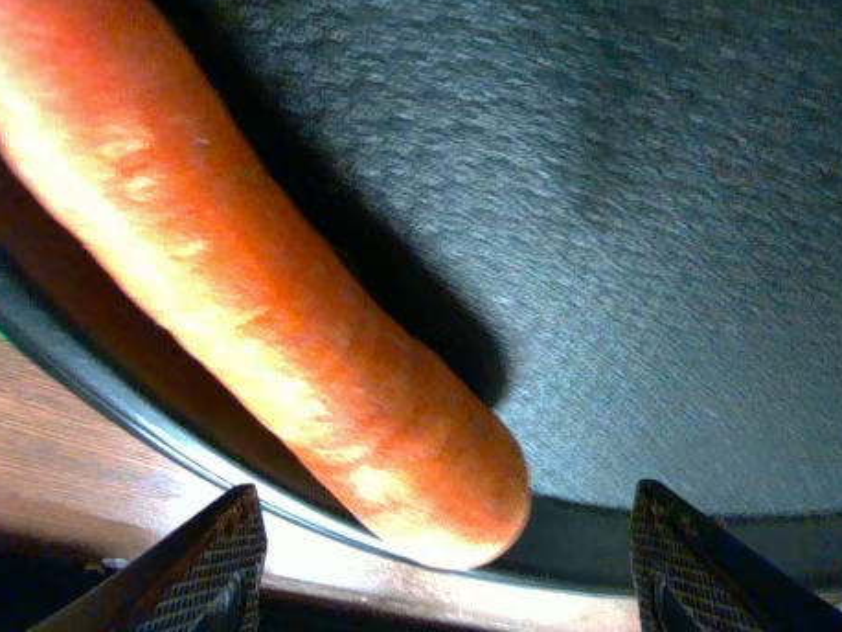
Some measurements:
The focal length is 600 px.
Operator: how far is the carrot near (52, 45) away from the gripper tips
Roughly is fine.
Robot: Close to 8 cm.
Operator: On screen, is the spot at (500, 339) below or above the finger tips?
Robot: In the 2D image, the spot at (500, 339) is above the finger tips.
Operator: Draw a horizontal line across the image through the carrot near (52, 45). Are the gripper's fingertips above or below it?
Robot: In the image, the gripper's fingertips are below the carrot near (52, 45).
